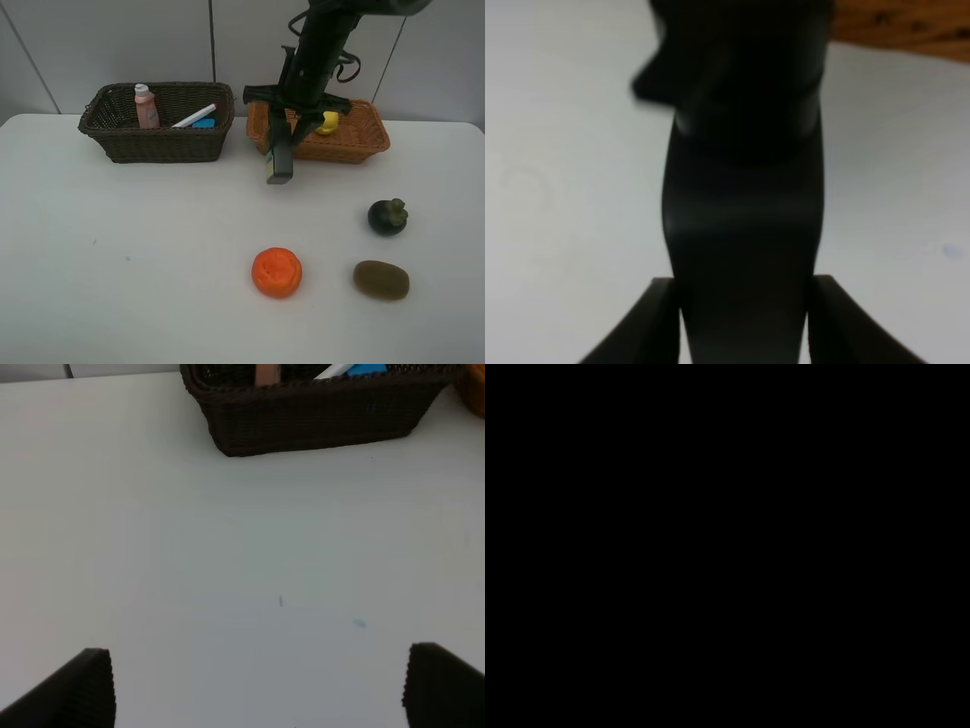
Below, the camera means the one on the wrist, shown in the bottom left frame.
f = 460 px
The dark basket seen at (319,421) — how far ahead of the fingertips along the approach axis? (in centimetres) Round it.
Roughly 33 cm.
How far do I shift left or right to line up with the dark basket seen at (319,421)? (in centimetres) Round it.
That's 7 cm right.
